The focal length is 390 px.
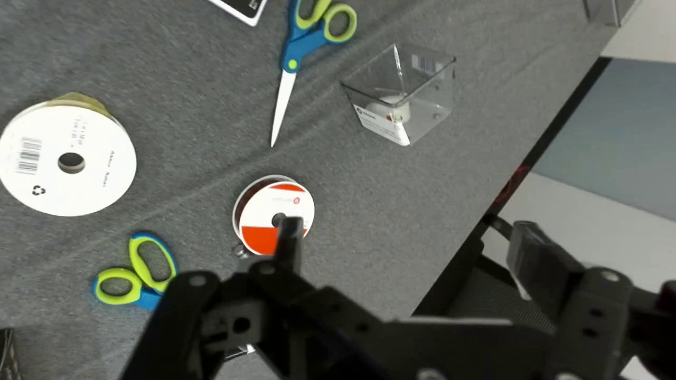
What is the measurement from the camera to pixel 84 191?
353mm

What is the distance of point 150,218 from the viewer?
0.409 meters

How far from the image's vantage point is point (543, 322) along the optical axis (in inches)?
46.08

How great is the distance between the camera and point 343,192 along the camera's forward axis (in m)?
0.543

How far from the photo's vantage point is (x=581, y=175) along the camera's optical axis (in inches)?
78.84

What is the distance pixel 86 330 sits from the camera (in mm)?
416

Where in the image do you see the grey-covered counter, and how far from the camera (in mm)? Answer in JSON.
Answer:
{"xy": [344, 174], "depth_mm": 533}

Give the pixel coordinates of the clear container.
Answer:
[423,89]

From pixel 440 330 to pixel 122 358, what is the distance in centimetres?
48.0

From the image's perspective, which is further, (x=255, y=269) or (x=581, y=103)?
(x=581, y=103)

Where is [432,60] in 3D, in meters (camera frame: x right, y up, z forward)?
(0.112, 0.156, 0.461)

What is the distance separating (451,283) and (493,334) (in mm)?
1316

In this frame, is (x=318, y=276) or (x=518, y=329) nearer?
(x=518, y=329)

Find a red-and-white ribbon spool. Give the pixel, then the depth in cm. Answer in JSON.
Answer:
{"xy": [266, 211], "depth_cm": 45.7}

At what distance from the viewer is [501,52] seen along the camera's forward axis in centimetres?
62.1

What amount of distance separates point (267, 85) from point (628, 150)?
2098 millimetres

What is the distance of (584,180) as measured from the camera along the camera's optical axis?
1985 mm

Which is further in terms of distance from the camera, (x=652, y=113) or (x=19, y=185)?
(x=652, y=113)

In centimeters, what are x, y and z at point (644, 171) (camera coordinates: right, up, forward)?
(143.1, 9.4, 181.7)

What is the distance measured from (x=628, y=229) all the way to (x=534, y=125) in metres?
1.433
